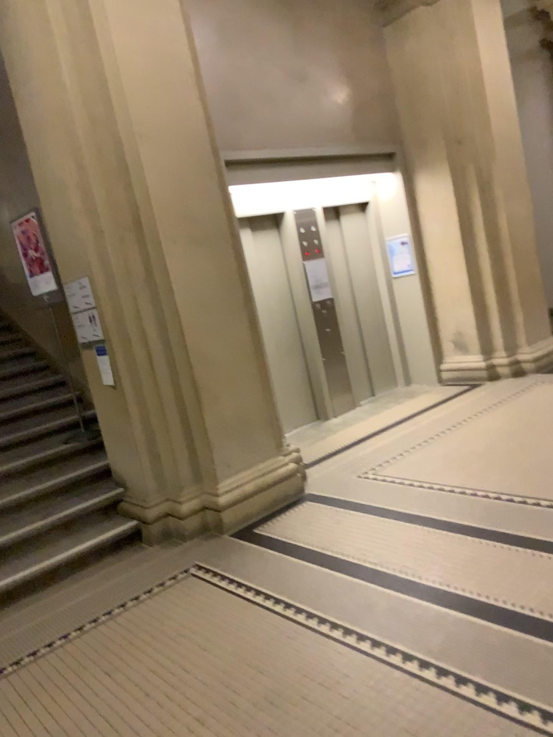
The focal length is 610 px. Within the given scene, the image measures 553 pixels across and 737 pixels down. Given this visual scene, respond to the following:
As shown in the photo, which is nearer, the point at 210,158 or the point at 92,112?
the point at 92,112

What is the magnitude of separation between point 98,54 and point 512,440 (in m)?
3.82

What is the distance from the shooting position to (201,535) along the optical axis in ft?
13.1

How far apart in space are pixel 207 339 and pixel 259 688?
7.27 ft

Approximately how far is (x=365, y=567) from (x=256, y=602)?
0.58 meters

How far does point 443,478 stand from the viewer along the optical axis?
13.3 feet

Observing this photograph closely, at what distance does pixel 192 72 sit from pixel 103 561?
3.22 metres

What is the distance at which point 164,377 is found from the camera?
3.98 m

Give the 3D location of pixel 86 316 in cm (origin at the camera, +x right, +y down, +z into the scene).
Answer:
(-128, -30, 413)

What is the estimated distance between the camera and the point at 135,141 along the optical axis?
12.4 ft

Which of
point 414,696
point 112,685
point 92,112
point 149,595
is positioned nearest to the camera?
point 414,696

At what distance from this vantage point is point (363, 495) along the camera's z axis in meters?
4.06

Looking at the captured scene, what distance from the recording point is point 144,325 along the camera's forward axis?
3.97 meters

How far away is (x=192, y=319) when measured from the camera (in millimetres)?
3938

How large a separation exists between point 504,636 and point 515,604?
0.75ft

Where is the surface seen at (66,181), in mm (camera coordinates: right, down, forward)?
(-1331, -1141, 3871)

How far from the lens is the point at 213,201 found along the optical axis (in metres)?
4.07

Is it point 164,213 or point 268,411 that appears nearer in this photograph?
point 164,213

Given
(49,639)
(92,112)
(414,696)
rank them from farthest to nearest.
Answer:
(92,112) > (49,639) > (414,696)

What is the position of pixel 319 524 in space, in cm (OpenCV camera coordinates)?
(27, 101, 375)

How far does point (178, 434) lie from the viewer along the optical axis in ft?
13.3

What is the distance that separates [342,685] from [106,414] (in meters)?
2.56

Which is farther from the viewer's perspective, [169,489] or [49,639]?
[169,489]
